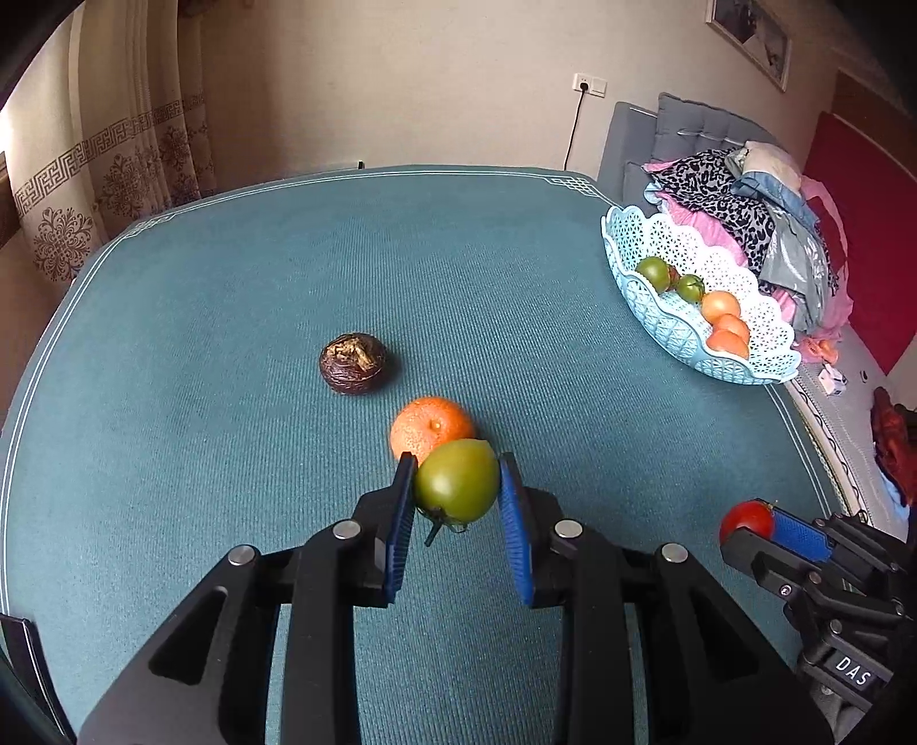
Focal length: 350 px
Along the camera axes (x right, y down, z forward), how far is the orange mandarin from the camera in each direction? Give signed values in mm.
(-12, 23, 156)
